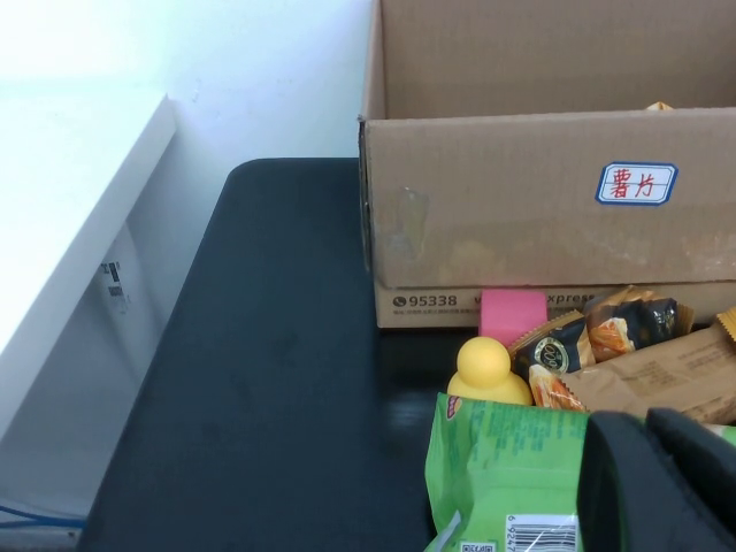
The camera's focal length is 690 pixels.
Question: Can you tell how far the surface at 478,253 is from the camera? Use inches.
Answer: That's 15.6 inches.

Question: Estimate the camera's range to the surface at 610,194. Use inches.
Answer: Roughly 14.3 inches.

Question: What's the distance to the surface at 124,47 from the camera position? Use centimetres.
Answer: That's 55.2 centimetres.

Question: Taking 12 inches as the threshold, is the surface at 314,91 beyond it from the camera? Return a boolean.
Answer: True

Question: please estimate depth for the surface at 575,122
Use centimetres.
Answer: Depth: 34.0 centimetres.

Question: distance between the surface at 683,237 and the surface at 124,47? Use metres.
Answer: 0.432 metres or so.

